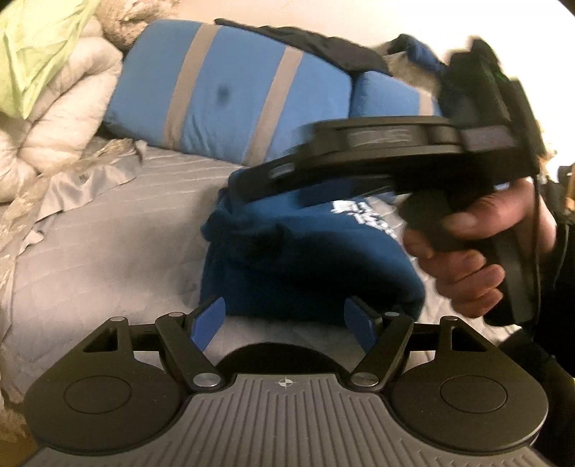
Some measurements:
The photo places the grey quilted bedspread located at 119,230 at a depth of 29.9 cm.
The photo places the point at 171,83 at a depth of 45.7 cm.
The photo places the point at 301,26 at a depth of 68.8 cm.
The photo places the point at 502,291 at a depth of 11.2 cm.
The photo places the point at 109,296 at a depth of 21.5 cm.
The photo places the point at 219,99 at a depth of 49.4 cm.
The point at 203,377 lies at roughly 6.0 cm from the camera.
